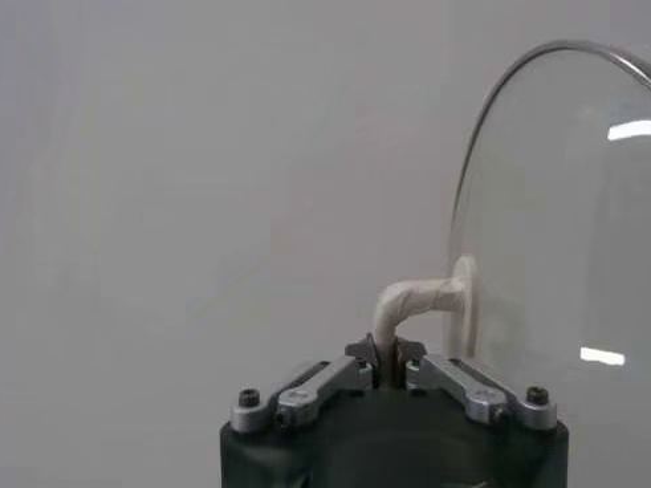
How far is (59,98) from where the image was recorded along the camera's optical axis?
67.7 centimetres

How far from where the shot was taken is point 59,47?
0.687 m

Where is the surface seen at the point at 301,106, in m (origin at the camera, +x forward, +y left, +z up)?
(0.588, 0.031, 0.182)

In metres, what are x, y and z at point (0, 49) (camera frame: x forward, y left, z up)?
(0.707, 0.497, 0.297)

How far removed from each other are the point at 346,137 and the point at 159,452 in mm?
476

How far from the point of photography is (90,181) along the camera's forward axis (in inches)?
25.47

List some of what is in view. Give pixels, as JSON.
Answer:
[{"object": "glass", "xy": [594, 251]}]

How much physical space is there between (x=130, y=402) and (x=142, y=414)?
0.074 feet

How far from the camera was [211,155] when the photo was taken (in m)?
0.617

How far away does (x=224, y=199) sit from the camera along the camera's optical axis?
59.3 cm

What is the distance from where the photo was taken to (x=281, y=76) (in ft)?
1.972

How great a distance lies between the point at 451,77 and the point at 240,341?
0.431m

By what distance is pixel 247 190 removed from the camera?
0.585 meters

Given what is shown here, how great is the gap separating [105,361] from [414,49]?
1.922 ft

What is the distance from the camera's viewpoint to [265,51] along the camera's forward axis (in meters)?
0.617
